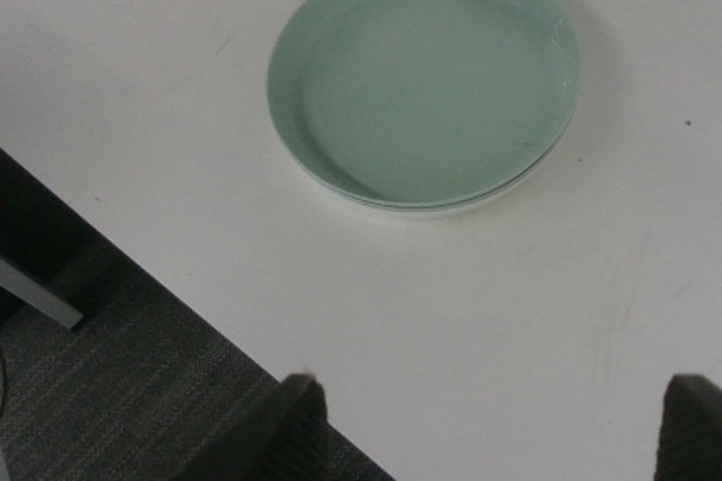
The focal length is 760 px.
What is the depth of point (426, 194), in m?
0.432
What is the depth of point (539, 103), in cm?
45.0
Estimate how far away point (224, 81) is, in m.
0.490
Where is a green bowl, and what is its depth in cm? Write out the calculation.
Location: (424, 81)
Endpoints: (268, 79), (578, 79)
Apparent span = 578 - 268 = 310 px
Actual span ≈ 18.4 cm
Distance = focal length · actual span / apparent span = 760 · 18.4 / 310 = 45.1 cm
